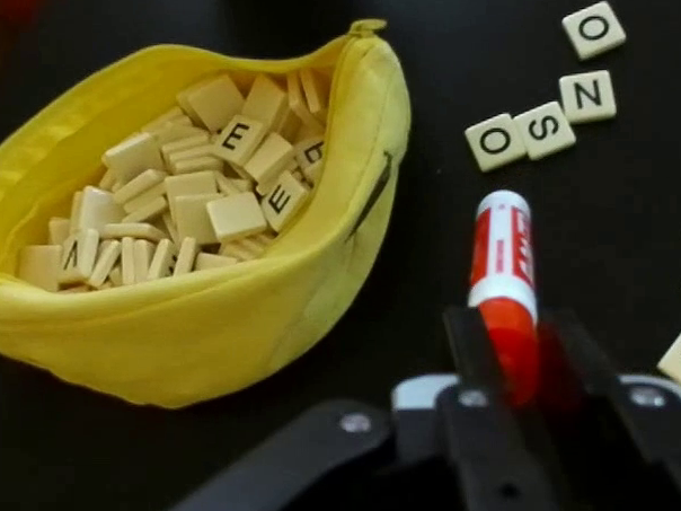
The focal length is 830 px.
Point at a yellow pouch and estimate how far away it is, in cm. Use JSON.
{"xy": [228, 326], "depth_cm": 28.0}
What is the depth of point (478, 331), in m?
0.15
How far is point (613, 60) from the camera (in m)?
0.33
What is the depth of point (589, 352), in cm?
14.5
